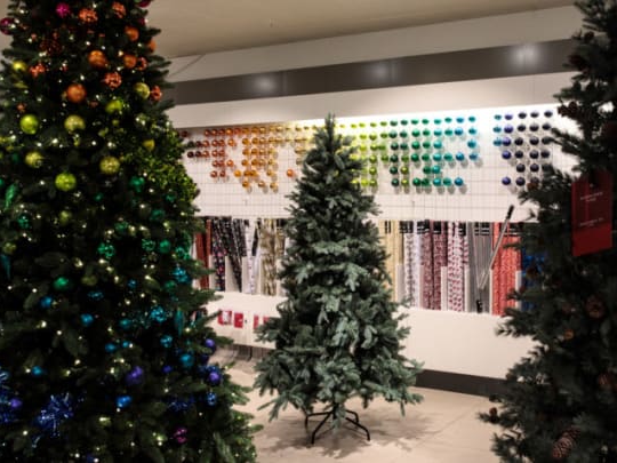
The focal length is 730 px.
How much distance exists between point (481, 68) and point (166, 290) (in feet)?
11.9

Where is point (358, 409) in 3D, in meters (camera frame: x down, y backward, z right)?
(1.39, -5.64, 0.39)

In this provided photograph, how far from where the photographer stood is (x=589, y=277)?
2.39 meters

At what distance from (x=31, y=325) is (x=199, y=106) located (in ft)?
15.4

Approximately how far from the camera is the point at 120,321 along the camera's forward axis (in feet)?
10.2

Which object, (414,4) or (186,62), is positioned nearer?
(414,4)

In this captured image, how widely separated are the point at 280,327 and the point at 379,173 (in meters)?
2.10

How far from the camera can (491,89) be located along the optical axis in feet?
18.5

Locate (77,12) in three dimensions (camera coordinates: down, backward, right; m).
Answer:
(-0.93, -3.12, -0.98)

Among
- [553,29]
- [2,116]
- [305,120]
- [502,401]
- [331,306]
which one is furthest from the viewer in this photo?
[305,120]

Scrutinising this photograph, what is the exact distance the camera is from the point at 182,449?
324 cm

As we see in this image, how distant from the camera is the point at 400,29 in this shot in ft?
20.4

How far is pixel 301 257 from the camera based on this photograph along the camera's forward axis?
193 inches

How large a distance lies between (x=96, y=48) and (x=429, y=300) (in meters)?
3.76

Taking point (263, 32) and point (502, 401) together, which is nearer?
point (502, 401)

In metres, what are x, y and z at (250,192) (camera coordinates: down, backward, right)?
(-0.39, -7.25, -0.57)

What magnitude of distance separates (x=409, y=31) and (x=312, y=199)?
2195 mm

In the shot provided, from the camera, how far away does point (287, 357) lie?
4722 millimetres

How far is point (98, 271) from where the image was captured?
3.02 meters

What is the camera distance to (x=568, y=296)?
2.40m

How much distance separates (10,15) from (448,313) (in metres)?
3.98

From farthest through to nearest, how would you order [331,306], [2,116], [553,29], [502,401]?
[553,29]
[331,306]
[2,116]
[502,401]

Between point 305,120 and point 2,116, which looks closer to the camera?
point 2,116
